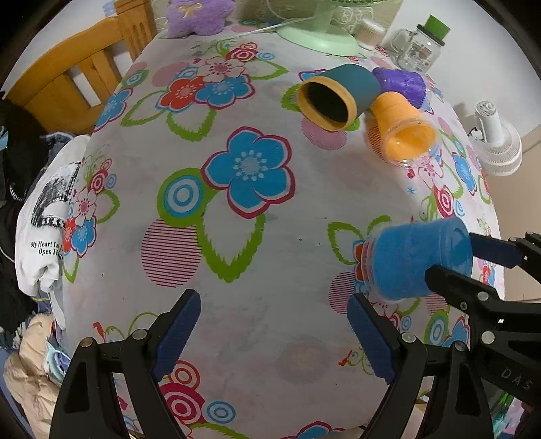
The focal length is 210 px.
the depth at pixel (203, 302)?
A. 15.5 centimetres
B. 57.4 centimetres
C. 29.8 centimetres
A. 15.5 centimetres
Work out how far pixel (226, 283) is from the camera's viewpoint.
A. 50.1 centimetres
B. 16.0 centimetres
C. 28.3 centimetres
B. 16.0 centimetres
If you stretched a string from pixel (302, 160) straight to pixel (234, 336), how long would it be?
A. 3.7 centimetres
B. 17.0 centimetres
C. 8.0 centimetres
D. 1.7 centimetres
B. 17.0 centimetres
Of pixel (234, 336) and pixel (302, 160), which is a longer way from the camera?
A. pixel (302, 160)
B. pixel (234, 336)
A. pixel (302, 160)
Which object, pixel (399, 216) or pixel (325, 385), has more distance to the camera?
A. pixel (399, 216)
B. pixel (325, 385)
A. pixel (399, 216)
Say the depth of pixel (350, 117).
A. 23.7 centimetres
B. 16.8 centimetres
B. 16.8 centimetres
how far between pixel (350, 117) and pixel (226, 283)
A. 28.7 centimetres
B. 19.0 centimetres
B. 19.0 centimetres
